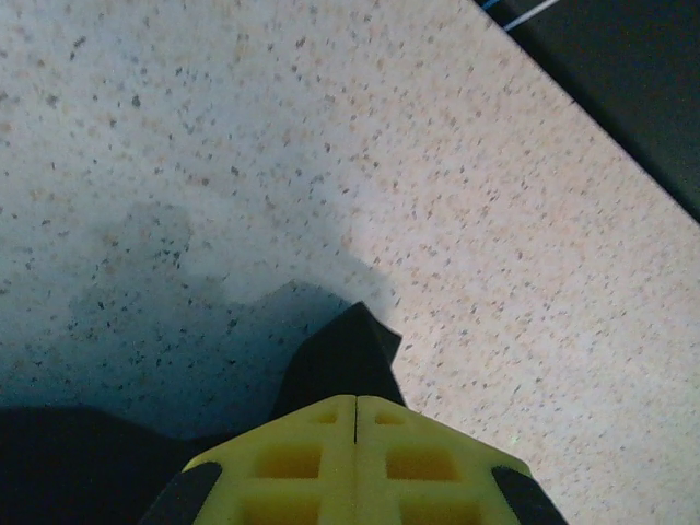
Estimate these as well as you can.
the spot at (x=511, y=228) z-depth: 0.249 meters
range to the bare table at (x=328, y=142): 0.198 meters
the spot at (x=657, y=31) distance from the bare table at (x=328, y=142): 0.172 meters
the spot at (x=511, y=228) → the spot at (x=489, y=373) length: 0.086 meters
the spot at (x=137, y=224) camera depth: 0.166 meters
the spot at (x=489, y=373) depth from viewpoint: 0.249 meters
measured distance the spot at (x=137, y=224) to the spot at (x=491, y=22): 0.212 meters
